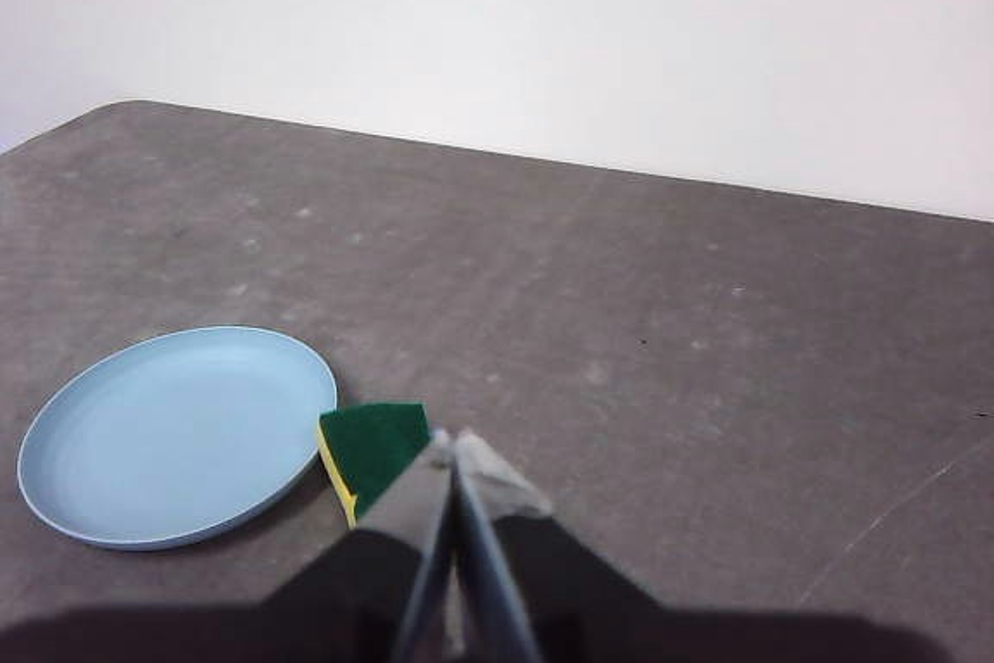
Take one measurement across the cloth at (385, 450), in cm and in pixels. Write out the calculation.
Physical size ≈ 6.3 cm
Edges: (329, 474), (428, 433)
Apparent size = √((428 - 329)² + (474 - 433)²) = 107 px
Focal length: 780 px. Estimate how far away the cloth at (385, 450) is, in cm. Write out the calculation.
Distance from the camera = focal length × physical size / apparent size = 780 × 6.3 / 107 = 45.9 cm
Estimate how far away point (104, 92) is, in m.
1.038
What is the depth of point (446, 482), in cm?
11.1
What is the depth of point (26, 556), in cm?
45.3
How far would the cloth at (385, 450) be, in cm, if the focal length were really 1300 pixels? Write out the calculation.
Distance from the camera = focal length × physical size / apparent size = 1300 × 6.3 / 107 = 76.5 cm
